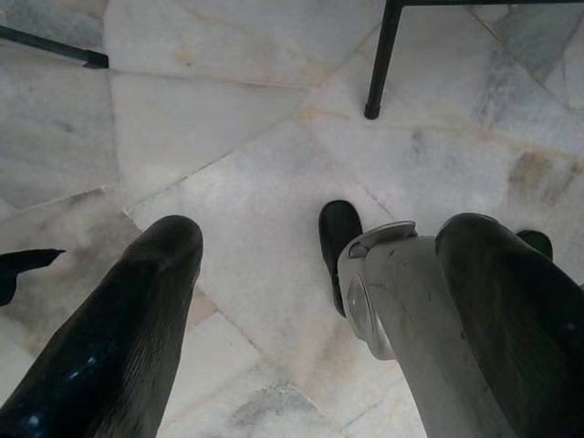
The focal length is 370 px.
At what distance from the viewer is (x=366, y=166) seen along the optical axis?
0.597 m

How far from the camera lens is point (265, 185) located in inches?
23.80

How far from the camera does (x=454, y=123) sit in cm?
59.2

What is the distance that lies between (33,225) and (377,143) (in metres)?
0.597

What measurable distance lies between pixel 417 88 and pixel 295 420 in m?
0.584

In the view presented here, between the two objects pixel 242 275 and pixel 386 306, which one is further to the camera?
pixel 242 275

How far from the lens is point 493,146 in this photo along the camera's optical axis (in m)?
0.592

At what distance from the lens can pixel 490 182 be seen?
596 millimetres

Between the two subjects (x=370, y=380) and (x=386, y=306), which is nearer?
(x=386, y=306)

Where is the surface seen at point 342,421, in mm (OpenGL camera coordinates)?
(86, -343, -616)

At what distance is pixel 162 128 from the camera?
60.7 cm

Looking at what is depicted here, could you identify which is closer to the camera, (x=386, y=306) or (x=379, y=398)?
(x=386, y=306)

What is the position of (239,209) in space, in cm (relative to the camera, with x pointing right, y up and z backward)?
(-8.6, 1.4, -60.8)

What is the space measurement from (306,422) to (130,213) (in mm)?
460

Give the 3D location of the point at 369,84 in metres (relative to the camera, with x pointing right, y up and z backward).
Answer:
(0.124, 0.213, -0.590)

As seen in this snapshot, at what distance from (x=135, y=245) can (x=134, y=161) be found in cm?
58.6

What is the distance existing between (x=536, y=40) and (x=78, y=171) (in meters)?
0.772

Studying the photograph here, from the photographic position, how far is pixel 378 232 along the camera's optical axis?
36.8cm

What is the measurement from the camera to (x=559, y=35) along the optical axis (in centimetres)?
57.6

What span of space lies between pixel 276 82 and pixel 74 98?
338 mm

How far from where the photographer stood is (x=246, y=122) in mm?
601
